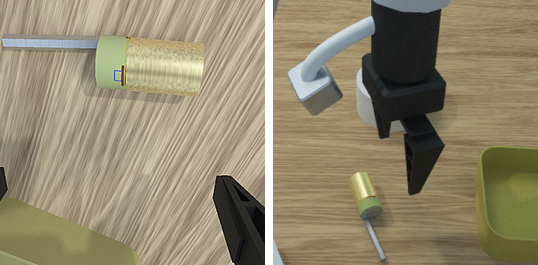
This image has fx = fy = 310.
Check whether the spot at (245, 214) lies at a greater depth than the battery seen at (149, 65). Answer yes or no. No.
What's the spatial distance between the spot at (245, 214) and the battery seen at (149, 65)? Use a full sentence. The straight-line distance between the spot at (245, 214) and the battery seen at (149, 65) is 79 mm.
Could you estimate how far the spot at (192, 92) is from the camera? Use a full sentence. By my estimate, the spot at (192, 92) is 149 mm from the camera.
How do the spot at (64, 109) and the spot at (186, 38) compare, which is closer to the camera? Use a full sentence. Of the spot at (64, 109) and the spot at (186, 38), the camera is closer to the spot at (186, 38).
How far off is the spot at (29, 101) from whoever took this picture? Use a full sentence. The spot at (29, 101) is at a depth of 185 mm.
How do the spot at (208, 78) and the spot at (2, 128) compare, which is closer to the camera? Use a full sentence. Between the spot at (208, 78) and the spot at (2, 128), the one that comes first in depth is the spot at (208, 78).
